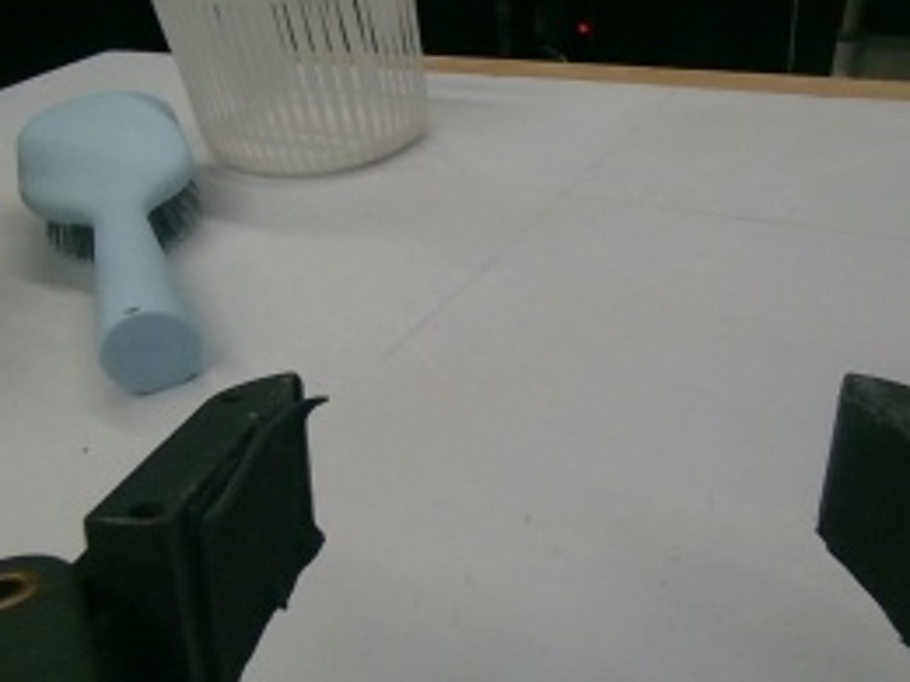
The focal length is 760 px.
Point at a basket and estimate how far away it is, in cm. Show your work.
Pixel: (292, 50)
Opposite edges: (183, 78), (421, 78)
Span in the image = 421 - 183 = 238 px
Actual span ≈ 11.3 cm
Depth = focal length × actual span / span in the image = 760 × 11.3 / 238 = 36.1 cm
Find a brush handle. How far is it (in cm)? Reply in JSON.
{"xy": [148, 334], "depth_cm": 22.9}
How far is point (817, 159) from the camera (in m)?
0.336
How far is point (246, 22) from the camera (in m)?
0.328
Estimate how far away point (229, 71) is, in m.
0.347
